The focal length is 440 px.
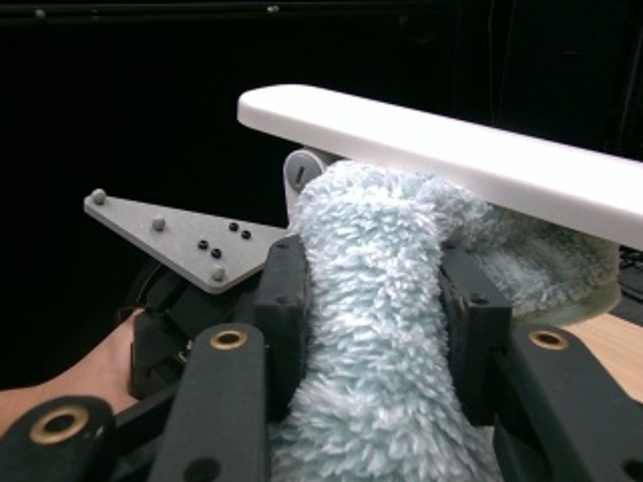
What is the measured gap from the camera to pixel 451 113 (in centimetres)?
156.4

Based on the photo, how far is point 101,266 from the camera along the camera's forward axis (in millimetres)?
1143

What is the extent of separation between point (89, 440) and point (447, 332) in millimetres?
61

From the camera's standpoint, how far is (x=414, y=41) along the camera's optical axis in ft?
5.122

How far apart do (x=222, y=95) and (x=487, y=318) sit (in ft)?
4.003

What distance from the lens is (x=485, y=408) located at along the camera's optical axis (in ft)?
0.254

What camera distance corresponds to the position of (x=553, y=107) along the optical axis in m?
1.549

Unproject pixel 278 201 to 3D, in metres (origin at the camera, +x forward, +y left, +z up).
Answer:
(1.401, 0.138, 0.125)

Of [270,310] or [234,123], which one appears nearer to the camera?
[270,310]

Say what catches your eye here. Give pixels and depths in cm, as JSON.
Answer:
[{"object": "fluffy light-blue cloth", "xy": [370, 332], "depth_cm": 7.7}]

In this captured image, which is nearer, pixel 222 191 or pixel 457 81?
pixel 222 191

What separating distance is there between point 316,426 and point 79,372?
0.653 ft

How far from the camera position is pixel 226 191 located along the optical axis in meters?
1.285

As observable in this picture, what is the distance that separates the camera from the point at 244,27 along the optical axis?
1.158 m

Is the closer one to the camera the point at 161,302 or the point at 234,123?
the point at 161,302

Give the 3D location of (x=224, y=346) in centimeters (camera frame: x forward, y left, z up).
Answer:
(7.0, 1.6, -1.7)

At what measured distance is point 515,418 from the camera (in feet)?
0.229

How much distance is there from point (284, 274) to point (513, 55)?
1725 mm
